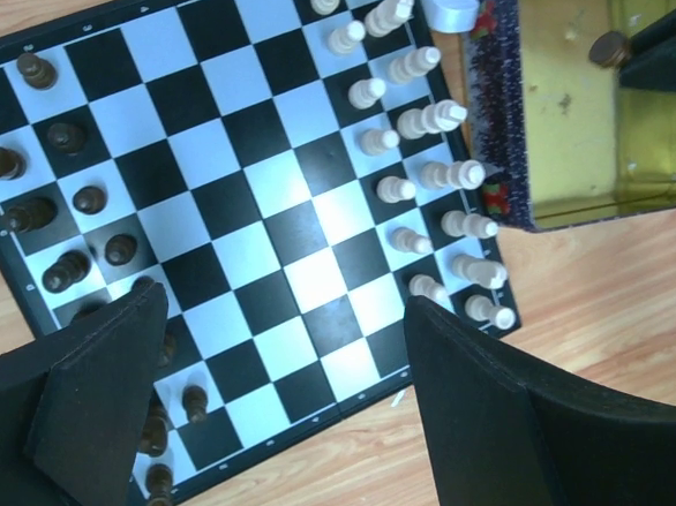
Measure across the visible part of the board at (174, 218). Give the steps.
True size: about 28.2 cm
Endpoints: (16, 299), (444, 82)
Apparent size = sqrt((444 - 16)^2 + (299 - 82)^2) = 480 px
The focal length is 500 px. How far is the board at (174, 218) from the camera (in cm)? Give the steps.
Distance from the camera = focal length * true size / apparent size = 500 * 28.2 / 480 = 29.4 cm
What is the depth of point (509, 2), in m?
0.28
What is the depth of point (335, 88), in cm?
29.6
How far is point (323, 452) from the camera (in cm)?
33.7
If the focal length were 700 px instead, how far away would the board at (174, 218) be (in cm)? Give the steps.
Distance from the camera = focal length * true size / apparent size = 700 * 28.2 / 480 = 41.1 cm
